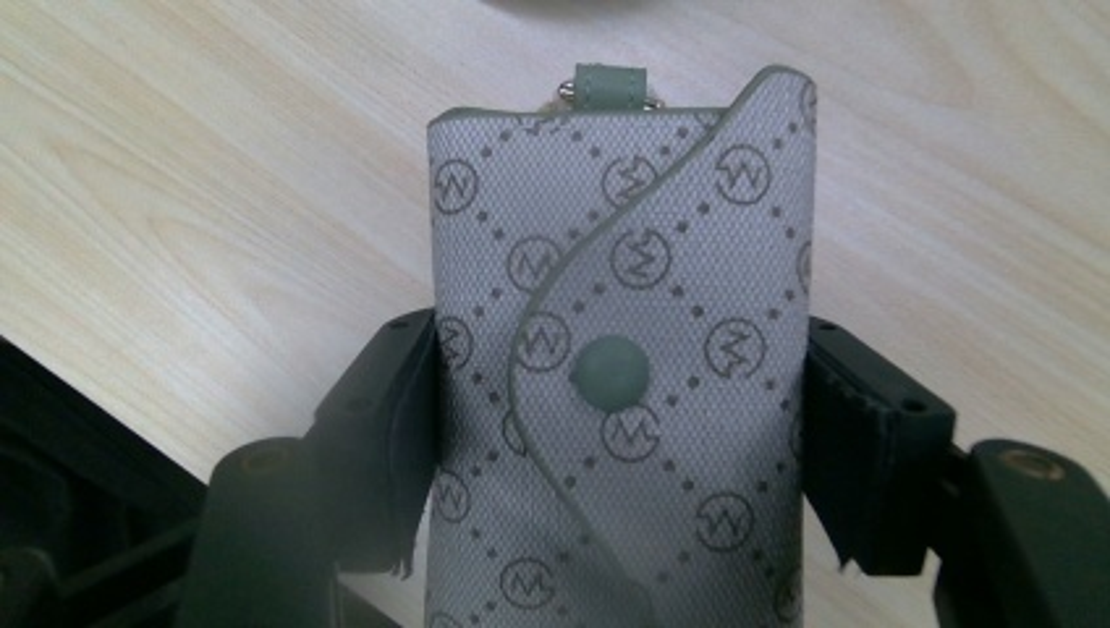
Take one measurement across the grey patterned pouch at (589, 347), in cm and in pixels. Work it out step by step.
Actual span ≈ 5.3 cm
Opposite edges: (439, 347), (803, 349)
Apparent span = √((803 − 439)² + (349 − 347)²) = 364 px
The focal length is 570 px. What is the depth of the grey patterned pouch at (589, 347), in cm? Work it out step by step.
Depth = focal length × actual span / apparent span = 570 × 5.3 / 364 = 8.3 cm
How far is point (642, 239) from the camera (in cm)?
7.8
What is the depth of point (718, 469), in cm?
8.0
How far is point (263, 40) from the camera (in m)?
0.17
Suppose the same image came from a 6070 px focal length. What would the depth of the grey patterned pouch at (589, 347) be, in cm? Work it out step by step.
Depth = focal length × actual span / apparent span = 6070 × 5.3 / 364 = 88.4 cm
